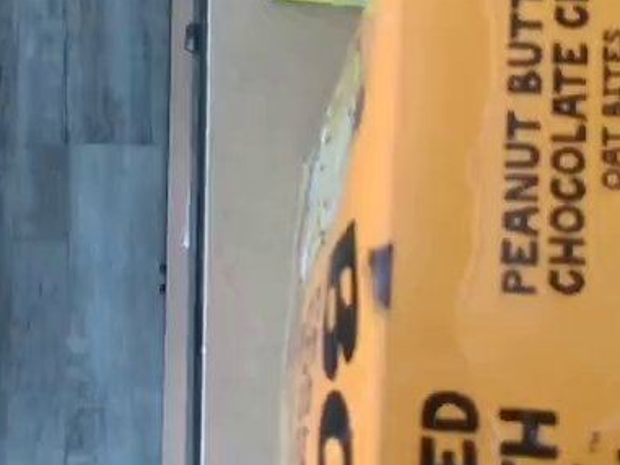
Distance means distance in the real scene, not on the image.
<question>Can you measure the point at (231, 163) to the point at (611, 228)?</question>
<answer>approx. 0.160 metres</answer>
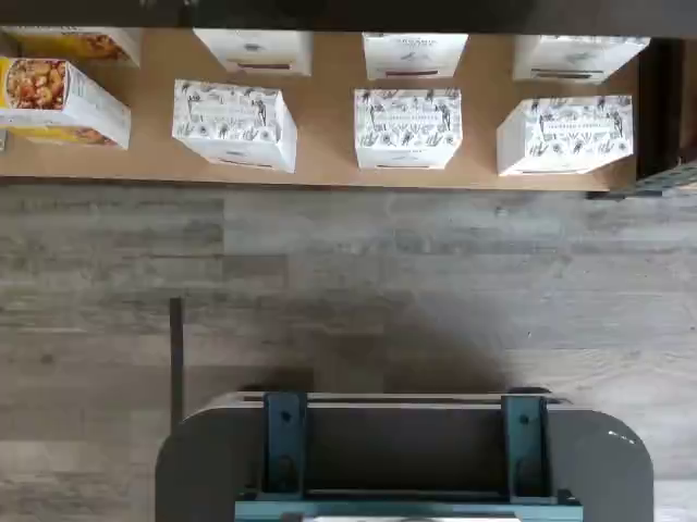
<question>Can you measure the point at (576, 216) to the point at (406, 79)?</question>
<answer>approx. 0.326 metres</answer>
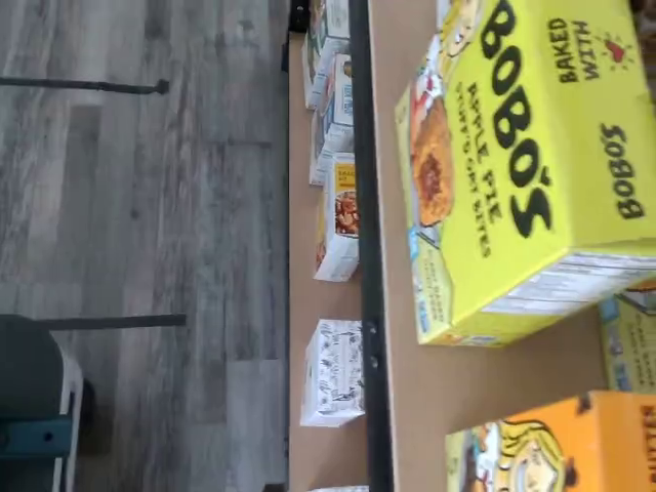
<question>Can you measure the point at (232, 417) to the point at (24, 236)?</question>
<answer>approx. 0.475 metres</answer>
